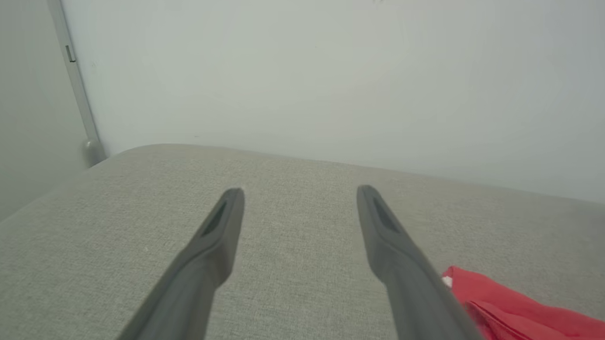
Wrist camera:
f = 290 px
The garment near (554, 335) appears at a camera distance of 0.187 meters.
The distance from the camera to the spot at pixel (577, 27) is 0.464 meters.
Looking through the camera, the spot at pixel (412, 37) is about 0.522 meters away.
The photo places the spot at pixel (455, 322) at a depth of 0.056 meters.
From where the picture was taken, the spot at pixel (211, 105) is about 0.665 meters away.
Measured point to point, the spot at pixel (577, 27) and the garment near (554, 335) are 0.550 meters apart.
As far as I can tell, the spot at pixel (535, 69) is 0.506 meters from the camera.
